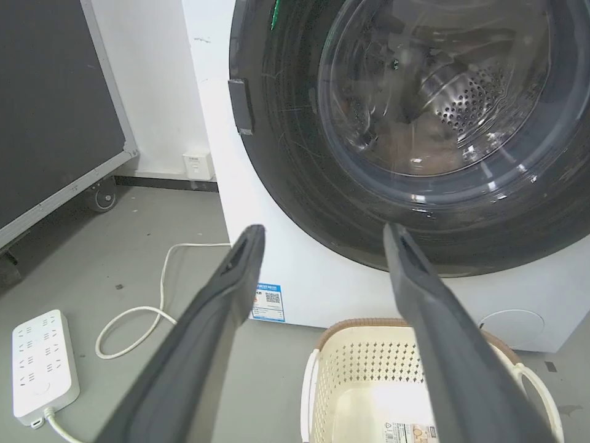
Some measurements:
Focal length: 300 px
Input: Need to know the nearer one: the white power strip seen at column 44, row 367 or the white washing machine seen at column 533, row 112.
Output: The white washing machine sits closer.
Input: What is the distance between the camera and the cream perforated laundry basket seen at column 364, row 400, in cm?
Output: Approximately 51.8 cm.
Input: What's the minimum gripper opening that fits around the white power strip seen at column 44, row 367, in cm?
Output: Somewhere near 11.7 cm.
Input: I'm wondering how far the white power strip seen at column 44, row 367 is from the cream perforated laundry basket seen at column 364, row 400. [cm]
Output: Straight line: 61.0 cm.
